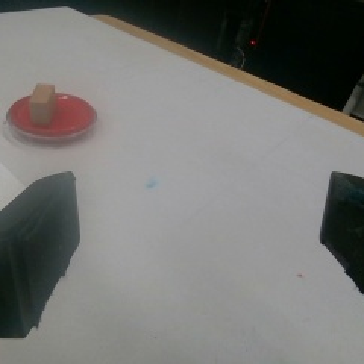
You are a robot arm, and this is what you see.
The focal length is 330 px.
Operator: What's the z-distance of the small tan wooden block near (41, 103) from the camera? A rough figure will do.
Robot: Close to 27 centimetres.
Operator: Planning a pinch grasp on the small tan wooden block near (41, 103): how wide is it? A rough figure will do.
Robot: roughly 2 centimetres
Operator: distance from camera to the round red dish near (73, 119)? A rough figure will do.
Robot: It's about 31 centimetres away.
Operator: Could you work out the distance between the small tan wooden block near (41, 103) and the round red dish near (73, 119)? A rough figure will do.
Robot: Close to 4 centimetres.
